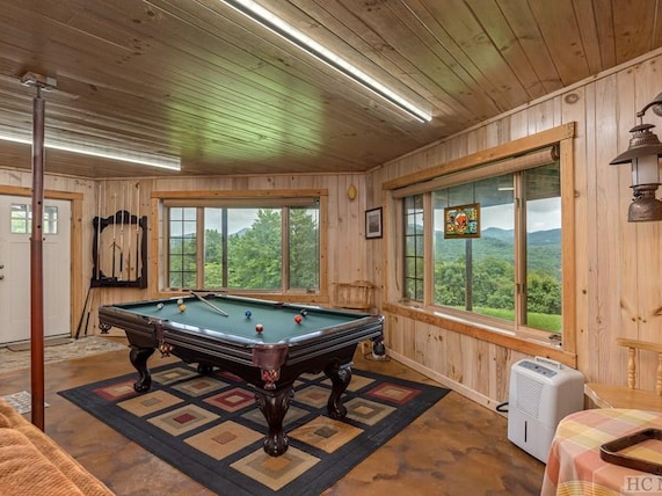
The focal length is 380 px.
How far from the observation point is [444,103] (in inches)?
112

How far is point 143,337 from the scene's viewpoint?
323cm

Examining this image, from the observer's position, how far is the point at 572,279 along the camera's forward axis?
101 inches

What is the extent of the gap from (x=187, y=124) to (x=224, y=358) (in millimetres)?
2052

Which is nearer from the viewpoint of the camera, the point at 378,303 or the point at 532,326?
the point at 532,326

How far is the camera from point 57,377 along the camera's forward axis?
3.82 m

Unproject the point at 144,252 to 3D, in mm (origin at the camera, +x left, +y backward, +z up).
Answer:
(2693, -5456, -60)

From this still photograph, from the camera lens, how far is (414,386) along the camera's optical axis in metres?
3.61

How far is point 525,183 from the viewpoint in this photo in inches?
123

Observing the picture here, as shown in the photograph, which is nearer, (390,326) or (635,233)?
(635,233)

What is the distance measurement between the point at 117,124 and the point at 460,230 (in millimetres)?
3267

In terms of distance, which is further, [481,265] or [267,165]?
[267,165]

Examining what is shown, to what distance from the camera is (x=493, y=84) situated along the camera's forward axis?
251cm

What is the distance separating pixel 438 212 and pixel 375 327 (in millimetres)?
1718

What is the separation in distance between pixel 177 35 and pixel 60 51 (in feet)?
2.35

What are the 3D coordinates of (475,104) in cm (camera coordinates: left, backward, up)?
(-109, -285, 107)

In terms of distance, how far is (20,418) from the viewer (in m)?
1.32

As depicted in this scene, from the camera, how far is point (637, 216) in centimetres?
198

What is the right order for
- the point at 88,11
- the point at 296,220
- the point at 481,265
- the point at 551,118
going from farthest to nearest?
the point at 296,220, the point at 481,265, the point at 551,118, the point at 88,11

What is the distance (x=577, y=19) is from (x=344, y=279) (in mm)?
3823

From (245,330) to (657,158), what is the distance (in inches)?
106

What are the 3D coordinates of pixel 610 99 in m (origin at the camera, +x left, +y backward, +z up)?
(-1.71, -2.33, 0.91)

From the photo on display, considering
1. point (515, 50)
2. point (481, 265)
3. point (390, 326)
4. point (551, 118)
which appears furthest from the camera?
point (390, 326)
